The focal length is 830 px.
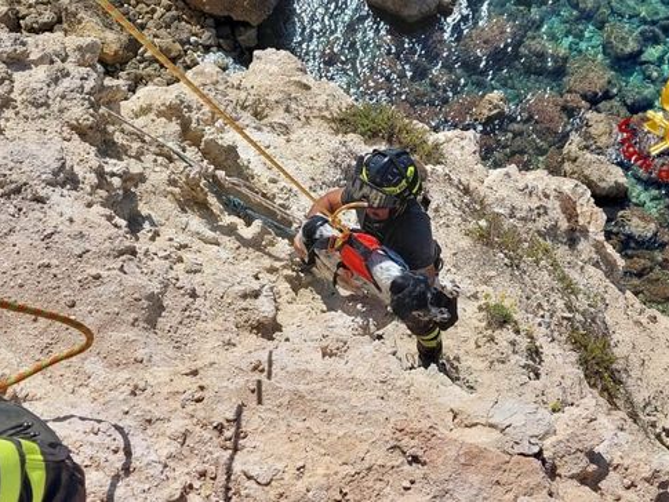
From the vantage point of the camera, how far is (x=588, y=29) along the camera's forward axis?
1581 cm

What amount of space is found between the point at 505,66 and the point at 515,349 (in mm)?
9105

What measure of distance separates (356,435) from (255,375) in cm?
73

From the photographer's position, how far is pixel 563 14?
52.4 ft

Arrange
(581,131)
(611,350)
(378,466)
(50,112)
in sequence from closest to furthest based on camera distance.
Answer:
1. (378,466)
2. (50,112)
3. (611,350)
4. (581,131)

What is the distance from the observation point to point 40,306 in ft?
16.9

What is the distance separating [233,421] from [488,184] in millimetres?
6510

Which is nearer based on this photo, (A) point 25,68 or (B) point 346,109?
(A) point 25,68

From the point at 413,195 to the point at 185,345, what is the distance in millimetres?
2029

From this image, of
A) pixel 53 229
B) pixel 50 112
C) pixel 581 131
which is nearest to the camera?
pixel 53 229

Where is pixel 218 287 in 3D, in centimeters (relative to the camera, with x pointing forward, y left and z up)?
(617, 85, -27)

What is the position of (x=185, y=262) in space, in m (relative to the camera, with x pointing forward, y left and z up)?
(6.31, 1.12, -0.09)

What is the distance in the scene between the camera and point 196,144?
27.2 ft

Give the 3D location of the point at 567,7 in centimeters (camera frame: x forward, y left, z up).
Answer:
(1605, -455, 475)

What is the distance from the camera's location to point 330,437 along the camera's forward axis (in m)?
4.53

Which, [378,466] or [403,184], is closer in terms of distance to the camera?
[378,466]

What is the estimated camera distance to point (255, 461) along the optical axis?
4375mm

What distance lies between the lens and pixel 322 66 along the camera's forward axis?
603 inches

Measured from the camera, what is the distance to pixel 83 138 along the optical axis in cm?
695

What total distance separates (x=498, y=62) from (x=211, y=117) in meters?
8.33

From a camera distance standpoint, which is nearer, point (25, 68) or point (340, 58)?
point (25, 68)

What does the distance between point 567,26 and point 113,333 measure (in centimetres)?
1311

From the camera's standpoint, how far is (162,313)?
18.2ft
